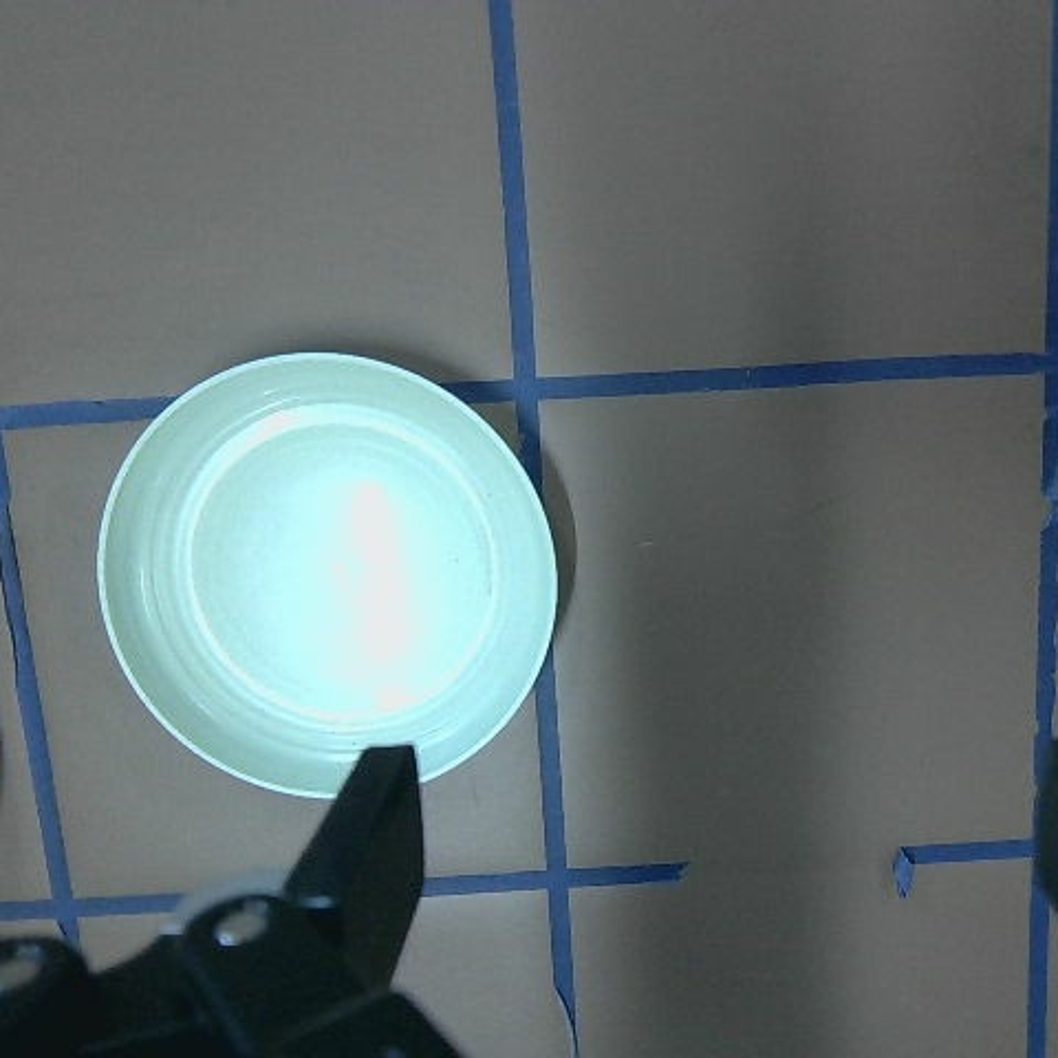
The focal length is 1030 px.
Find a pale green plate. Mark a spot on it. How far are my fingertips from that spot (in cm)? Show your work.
Where the fingertips would meet: at (726, 774), depth ≈ 15.9 cm
Pale green plate: at (329, 567), depth ≈ 46.4 cm
Ahead = object depth − fingertip depth = 46.4 − 15.9 = 30.5 cm
Right of the fingertips ≈ -15.6 cm
Down from the fingertips ≈ -1.9 cm
Total distance = √(ahead² + right² + down²) = √(30.5² + (-15.6)² + (-1.9)²) = 34.3 cm
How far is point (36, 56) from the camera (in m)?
0.424
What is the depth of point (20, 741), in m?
0.480
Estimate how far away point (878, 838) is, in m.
0.506
